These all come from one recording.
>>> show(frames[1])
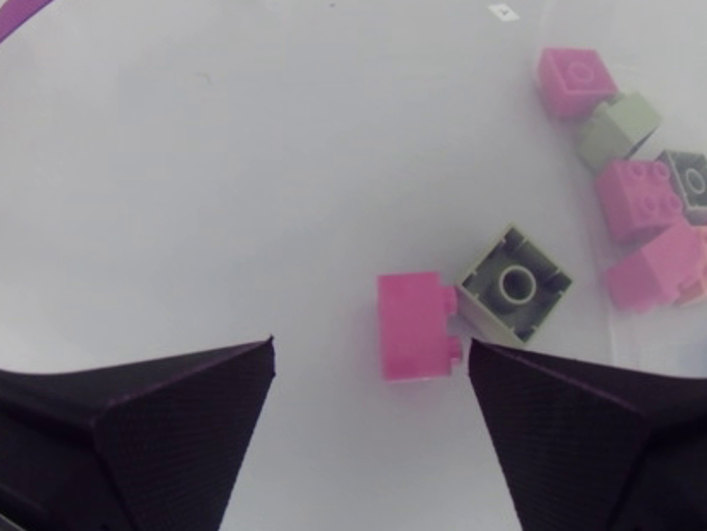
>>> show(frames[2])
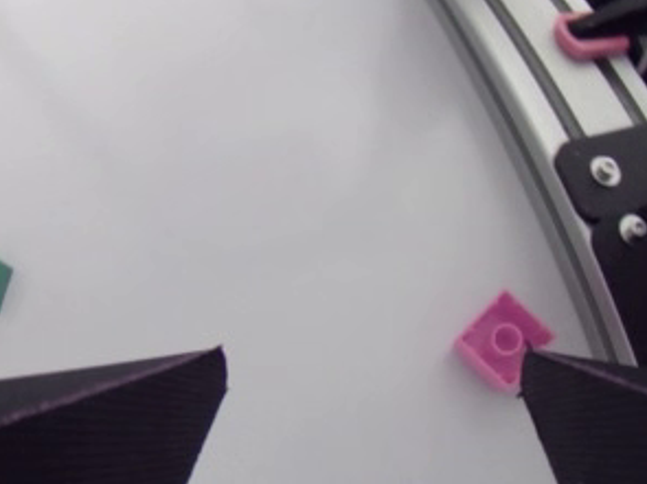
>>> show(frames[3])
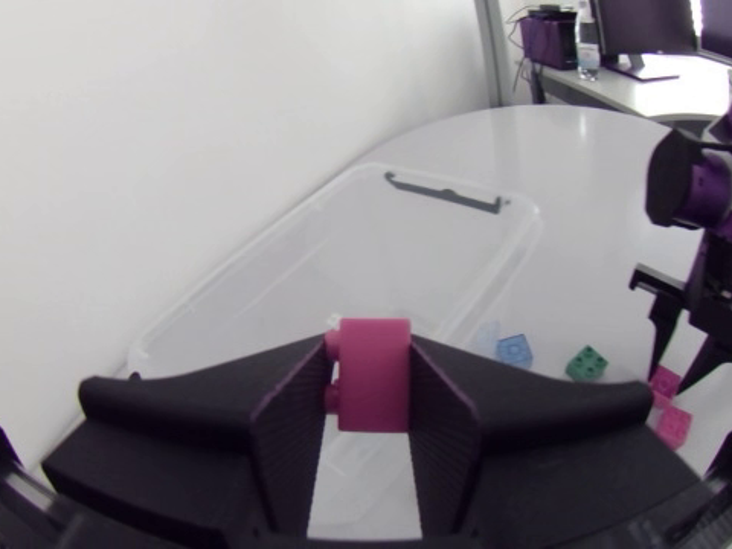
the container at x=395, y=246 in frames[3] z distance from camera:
365 millimetres.
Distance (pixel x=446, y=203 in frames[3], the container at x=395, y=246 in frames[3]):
90 millimetres.
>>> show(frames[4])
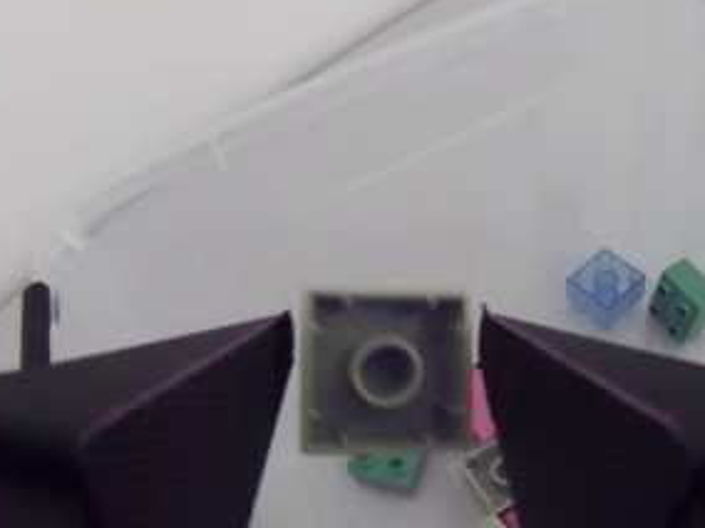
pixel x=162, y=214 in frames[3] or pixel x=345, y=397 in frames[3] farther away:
Pixel x=162, y=214 in frames[3].
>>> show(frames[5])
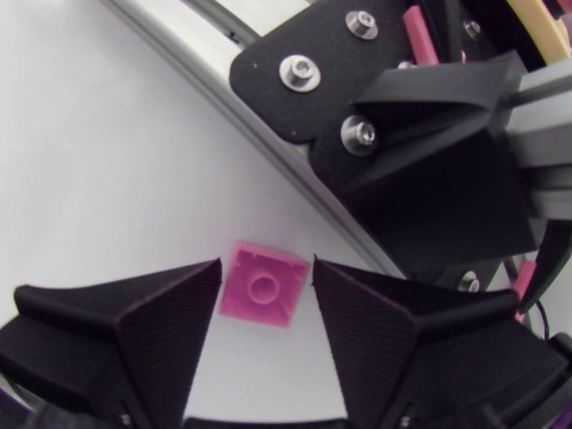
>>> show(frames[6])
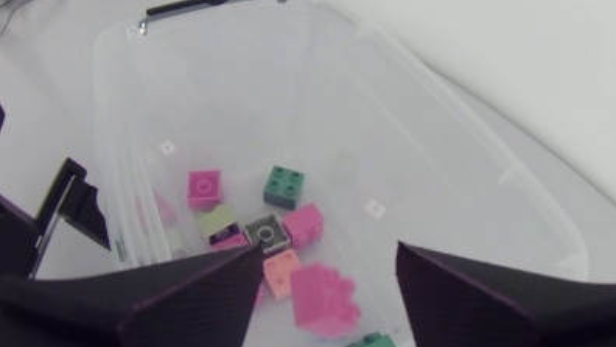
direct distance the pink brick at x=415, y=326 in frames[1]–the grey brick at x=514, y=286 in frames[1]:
42 millimetres.
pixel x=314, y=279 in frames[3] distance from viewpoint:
329 millimetres.
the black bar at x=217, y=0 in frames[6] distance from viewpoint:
233 millimetres.
